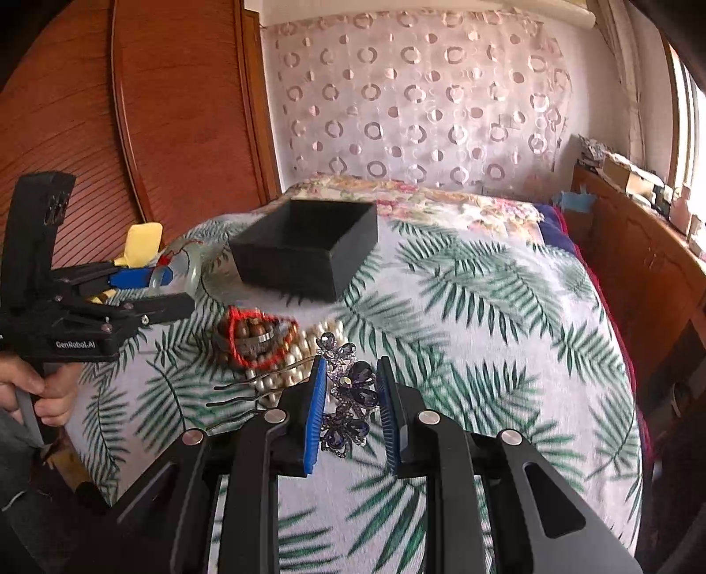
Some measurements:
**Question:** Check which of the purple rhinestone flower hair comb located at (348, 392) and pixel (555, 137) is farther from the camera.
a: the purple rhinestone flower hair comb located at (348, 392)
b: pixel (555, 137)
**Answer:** b

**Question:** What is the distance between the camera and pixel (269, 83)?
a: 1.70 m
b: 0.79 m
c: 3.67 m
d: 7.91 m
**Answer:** a

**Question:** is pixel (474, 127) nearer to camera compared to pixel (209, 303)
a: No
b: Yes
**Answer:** a

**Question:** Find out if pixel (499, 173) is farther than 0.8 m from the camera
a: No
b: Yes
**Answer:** b

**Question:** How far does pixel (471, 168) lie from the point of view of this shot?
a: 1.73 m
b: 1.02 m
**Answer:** a

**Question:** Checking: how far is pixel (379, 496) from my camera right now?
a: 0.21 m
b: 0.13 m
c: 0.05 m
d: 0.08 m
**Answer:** b

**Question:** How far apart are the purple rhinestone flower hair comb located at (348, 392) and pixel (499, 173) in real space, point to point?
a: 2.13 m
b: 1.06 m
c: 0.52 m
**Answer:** a

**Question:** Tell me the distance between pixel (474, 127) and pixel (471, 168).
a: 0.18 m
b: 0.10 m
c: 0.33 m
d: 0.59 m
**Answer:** c

